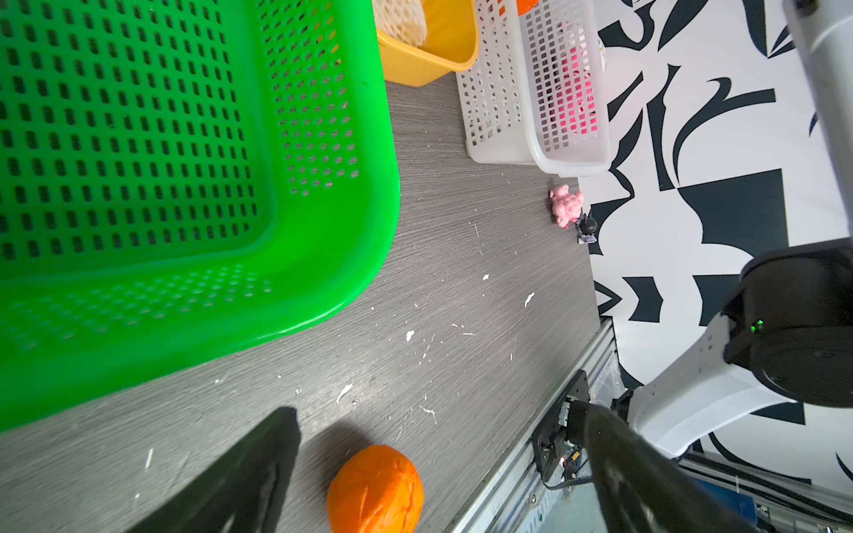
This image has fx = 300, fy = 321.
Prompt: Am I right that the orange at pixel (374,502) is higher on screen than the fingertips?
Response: no

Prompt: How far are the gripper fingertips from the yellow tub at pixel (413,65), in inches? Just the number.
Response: 10.2

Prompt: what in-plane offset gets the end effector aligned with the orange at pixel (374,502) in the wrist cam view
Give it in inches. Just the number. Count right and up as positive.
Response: -1.5, -5.1

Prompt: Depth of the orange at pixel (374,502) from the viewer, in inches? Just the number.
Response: 7.5

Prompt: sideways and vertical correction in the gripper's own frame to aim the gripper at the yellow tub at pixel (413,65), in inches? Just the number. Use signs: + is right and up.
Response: -0.7, 4.3

